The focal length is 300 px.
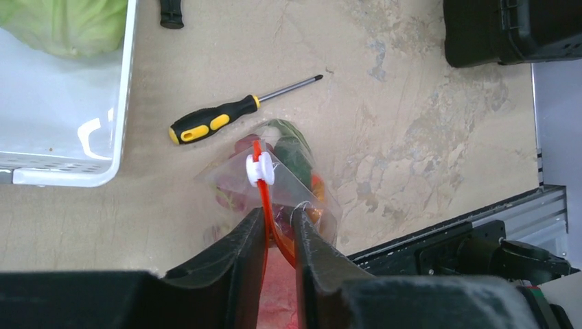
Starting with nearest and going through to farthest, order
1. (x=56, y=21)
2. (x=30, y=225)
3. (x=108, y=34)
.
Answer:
(x=56, y=21), (x=108, y=34), (x=30, y=225)

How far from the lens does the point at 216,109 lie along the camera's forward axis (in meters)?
0.320

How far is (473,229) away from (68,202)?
1.862 feet

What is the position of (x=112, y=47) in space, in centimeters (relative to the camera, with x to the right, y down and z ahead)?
(-16.0, -10.4, 25.9)

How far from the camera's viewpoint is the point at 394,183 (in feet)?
1.449

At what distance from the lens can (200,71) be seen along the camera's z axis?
332 millimetres

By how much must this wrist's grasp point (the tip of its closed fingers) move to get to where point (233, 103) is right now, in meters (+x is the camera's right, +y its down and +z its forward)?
(-0.061, -0.093, 0.181)

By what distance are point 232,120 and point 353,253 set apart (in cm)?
24.9

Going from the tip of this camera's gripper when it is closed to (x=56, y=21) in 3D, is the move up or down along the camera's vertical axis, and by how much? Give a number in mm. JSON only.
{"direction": "up", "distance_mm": 133}

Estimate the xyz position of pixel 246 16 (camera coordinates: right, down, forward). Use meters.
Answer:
(-0.057, -0.177, 0.349)

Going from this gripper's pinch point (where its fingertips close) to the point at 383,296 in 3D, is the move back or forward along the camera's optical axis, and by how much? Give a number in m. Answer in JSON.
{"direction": "back", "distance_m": 0.117}

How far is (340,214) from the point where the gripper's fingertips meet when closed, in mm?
267

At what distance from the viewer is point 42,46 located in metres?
0.234

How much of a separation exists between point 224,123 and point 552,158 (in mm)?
661

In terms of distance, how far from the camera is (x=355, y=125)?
412 mm

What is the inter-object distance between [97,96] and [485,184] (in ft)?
1.926

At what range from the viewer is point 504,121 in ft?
1.731

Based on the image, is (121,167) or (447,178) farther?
(447,178)

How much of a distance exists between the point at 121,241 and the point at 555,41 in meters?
0.539

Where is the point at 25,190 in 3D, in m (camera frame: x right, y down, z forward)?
(-0.256, 0.023, 0.278)

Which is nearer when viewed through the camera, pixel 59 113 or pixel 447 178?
pixel 59 113

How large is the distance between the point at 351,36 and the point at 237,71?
16.8 centimetres

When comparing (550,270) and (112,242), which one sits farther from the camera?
(550,270)

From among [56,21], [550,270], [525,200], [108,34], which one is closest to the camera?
[56,21]

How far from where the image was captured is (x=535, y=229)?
56.2 centimetres

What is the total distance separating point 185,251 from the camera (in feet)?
1.099

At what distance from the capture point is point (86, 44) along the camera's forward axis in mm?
242
